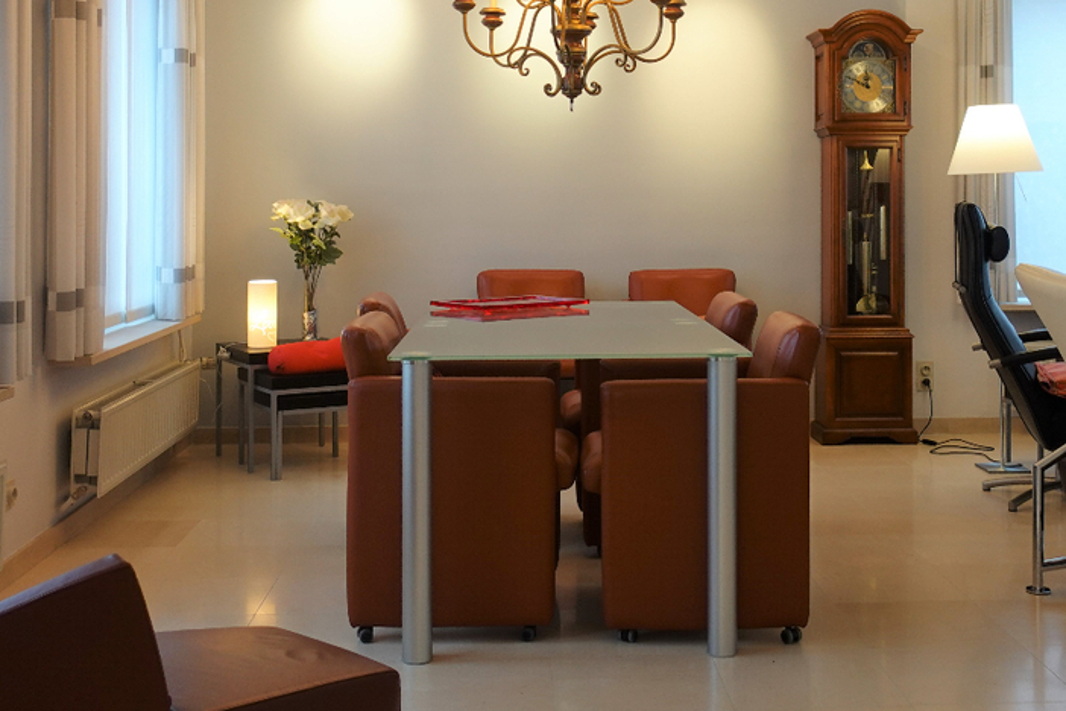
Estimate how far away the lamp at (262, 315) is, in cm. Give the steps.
Endpoints: (262, 279), (262, 350)
Actual span ≈ 30.6 cm
Span in the image = 350 − 279 = 71 px
Focal length ≈ 1370 px
Distance = focal length × actual span ÷ span in the image = 1370 × 30.6 ÷ 71 = 590.5 cm
